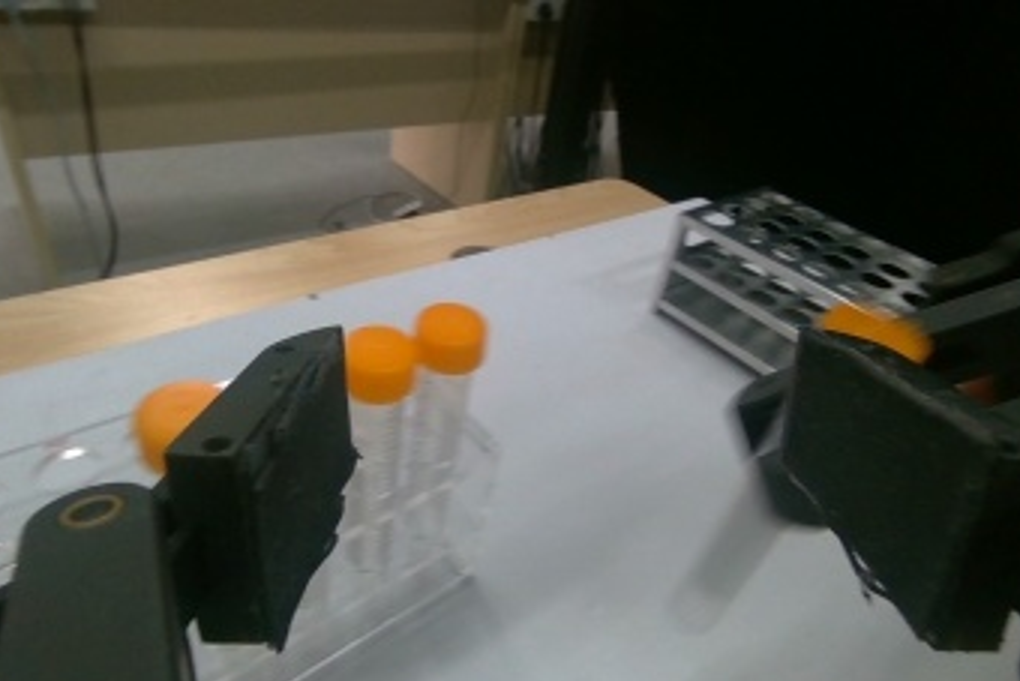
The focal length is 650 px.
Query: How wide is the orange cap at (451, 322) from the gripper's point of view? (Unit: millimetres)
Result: Approximately 18mm.
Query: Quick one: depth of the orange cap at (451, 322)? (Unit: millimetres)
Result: Approximately 184mm.
